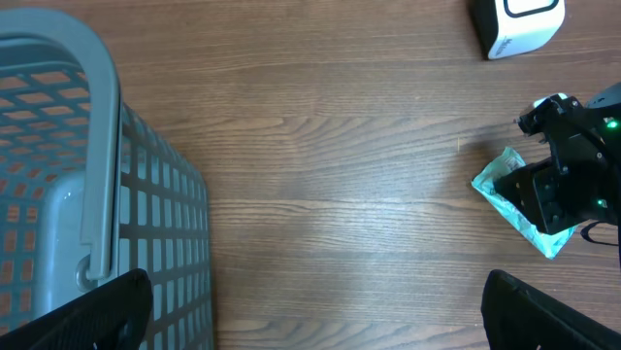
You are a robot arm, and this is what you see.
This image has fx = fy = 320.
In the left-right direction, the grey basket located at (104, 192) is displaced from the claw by one hundred twelve millimetres to the left.
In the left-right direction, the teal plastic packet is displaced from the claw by two hundred eighty-four millimetres to the right.
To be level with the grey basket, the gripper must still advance seventy-seven millimetres.
